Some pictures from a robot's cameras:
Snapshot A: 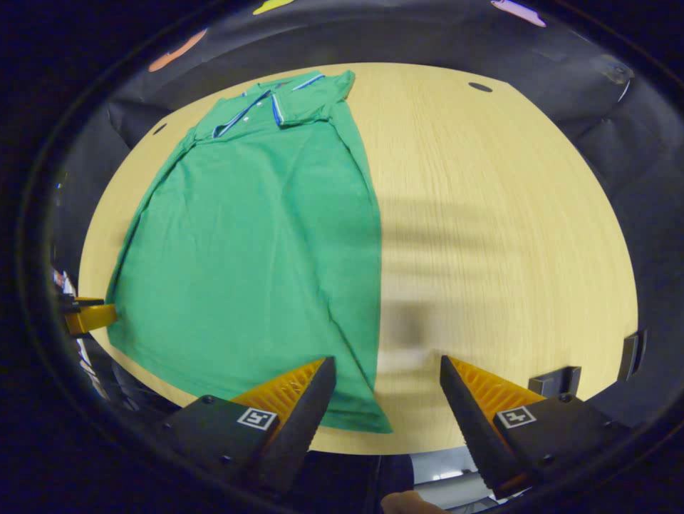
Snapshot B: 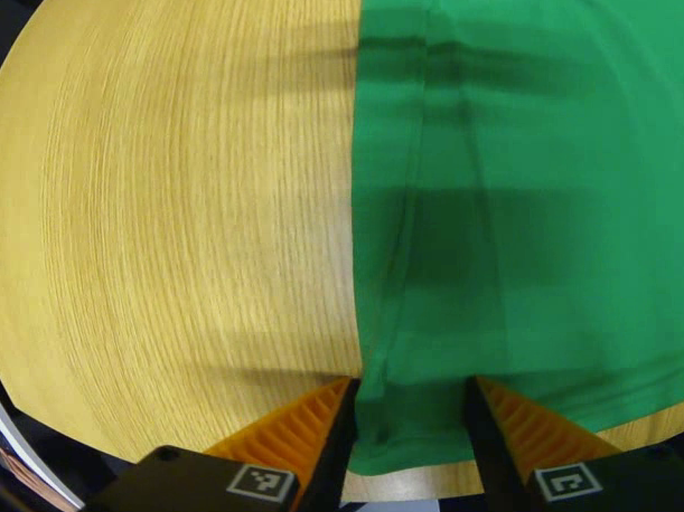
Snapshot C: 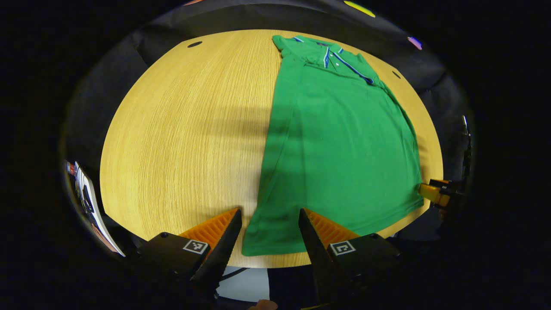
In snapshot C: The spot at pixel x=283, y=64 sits twenty-two centimetres from the camera.
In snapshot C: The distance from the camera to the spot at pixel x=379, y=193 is sixteen centimetres.
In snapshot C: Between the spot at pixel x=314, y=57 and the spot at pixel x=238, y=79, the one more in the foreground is the spot at pixel x=238, y=79.
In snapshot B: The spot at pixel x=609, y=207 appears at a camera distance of twelve centimetres.
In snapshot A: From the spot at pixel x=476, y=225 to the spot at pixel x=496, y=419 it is sixteen centimetres.
